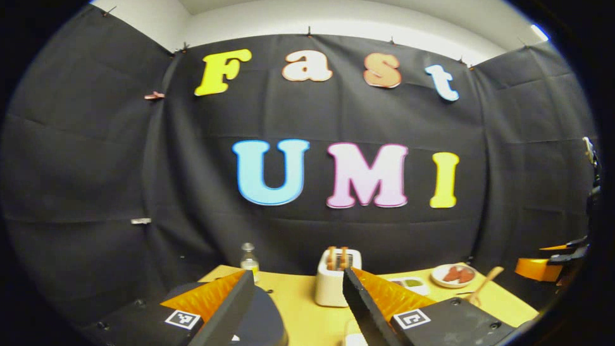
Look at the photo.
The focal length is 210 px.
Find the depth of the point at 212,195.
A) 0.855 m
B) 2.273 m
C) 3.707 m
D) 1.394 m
A
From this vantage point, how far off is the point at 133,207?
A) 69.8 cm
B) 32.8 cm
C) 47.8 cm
A
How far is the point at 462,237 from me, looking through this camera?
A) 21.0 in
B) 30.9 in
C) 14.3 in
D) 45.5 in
B
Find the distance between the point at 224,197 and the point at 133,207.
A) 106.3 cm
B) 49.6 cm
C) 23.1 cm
B
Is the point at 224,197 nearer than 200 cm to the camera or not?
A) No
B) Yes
B
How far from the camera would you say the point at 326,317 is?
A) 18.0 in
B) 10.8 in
A
